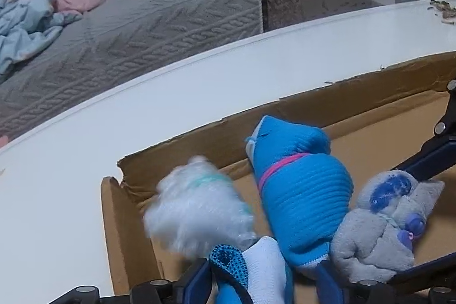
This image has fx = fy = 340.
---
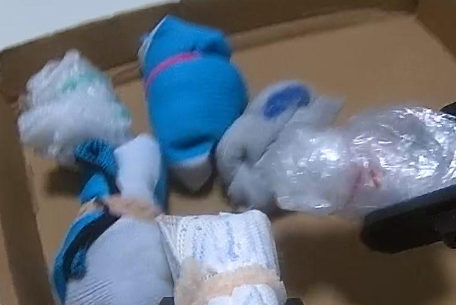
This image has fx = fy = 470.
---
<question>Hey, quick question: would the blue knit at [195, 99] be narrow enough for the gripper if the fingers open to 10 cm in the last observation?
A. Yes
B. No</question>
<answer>A</answer>
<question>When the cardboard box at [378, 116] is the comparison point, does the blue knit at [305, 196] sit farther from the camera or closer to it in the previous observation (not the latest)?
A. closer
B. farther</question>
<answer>A</answer>
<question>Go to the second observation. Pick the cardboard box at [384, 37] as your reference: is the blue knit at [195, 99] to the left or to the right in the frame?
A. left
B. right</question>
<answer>A</answer>
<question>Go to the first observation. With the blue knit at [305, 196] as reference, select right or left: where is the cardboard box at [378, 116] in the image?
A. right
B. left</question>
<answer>A</answer>
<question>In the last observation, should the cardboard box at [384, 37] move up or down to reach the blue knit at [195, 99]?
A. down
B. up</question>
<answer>A</answer>
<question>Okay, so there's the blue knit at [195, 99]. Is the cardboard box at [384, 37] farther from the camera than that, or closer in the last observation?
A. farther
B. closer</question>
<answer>A</answer>
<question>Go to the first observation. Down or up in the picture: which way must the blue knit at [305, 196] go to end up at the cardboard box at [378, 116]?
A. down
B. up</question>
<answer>B</answer>
